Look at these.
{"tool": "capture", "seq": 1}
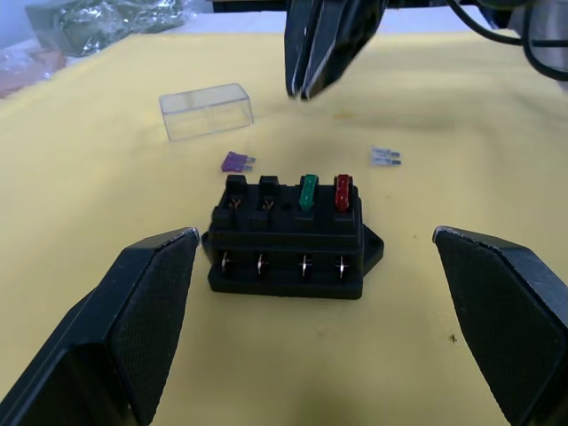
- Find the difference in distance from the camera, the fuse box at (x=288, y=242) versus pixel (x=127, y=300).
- ~9.0 centimetres
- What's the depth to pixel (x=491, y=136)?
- ~24.8 centimetres
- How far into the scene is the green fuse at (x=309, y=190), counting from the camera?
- ~16.4 centimetres
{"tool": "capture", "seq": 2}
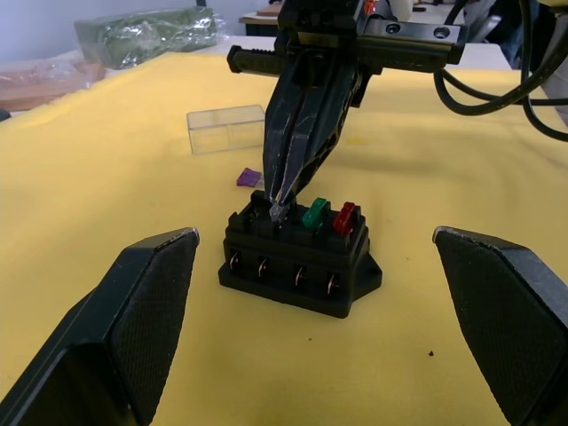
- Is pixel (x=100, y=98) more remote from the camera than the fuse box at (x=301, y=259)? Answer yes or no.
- Yes
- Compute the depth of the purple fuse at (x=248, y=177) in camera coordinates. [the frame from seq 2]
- ~26.6 centimetres
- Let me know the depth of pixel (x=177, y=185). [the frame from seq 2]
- ~26.9 centimetres
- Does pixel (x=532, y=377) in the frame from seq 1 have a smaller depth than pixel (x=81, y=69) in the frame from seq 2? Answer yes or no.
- Yes
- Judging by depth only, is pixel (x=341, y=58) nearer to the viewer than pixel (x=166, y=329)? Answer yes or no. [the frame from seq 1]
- No
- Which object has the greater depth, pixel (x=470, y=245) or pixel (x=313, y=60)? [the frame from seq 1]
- Pixel (x=313, y=60)
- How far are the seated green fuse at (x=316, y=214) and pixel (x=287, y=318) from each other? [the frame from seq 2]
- ~5.1 centimetres
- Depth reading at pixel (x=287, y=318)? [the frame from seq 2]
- ~16.7 centimetres
